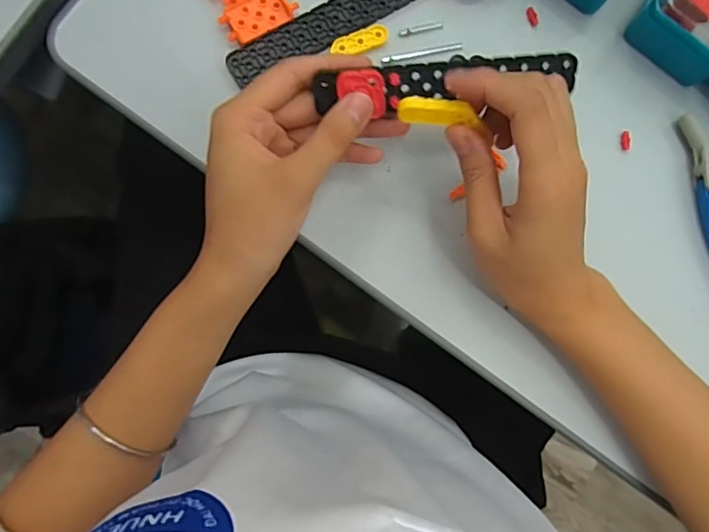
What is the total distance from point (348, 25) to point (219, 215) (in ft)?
0.509

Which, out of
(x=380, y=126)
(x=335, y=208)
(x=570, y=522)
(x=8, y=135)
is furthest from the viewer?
(x=570, y=522)

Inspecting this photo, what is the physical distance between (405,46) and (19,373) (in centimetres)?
57.1

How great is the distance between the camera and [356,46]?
1.124 ft

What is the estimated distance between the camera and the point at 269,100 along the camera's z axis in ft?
0.936

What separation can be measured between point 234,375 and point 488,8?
1.084 ft

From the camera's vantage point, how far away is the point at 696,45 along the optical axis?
0.307 meters

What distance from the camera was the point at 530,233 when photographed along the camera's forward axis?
0.259m

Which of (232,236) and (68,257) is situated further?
(68,257)

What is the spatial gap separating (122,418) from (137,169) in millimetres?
360

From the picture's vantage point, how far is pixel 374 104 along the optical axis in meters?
0.290

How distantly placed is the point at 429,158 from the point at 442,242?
5.5cm

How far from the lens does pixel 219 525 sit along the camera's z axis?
7.43 inches

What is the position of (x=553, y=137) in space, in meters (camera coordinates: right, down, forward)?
(0.094, -0.061, 0.241)

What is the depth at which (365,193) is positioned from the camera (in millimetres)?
344

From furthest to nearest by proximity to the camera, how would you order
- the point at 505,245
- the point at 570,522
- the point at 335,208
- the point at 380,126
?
the point at 570,522 > the point at 335,208 > the point at 380,126 > the point at 505,245

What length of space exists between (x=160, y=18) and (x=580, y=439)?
388 mm

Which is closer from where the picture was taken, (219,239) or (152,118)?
(219,239)

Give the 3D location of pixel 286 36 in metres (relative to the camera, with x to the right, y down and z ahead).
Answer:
(-0.042, -0.148, 0.343)

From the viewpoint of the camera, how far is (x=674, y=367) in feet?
0.985

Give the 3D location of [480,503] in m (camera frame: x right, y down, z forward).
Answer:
(0.070, 0.130, 0.287)

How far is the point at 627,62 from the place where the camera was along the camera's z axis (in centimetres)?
34.5
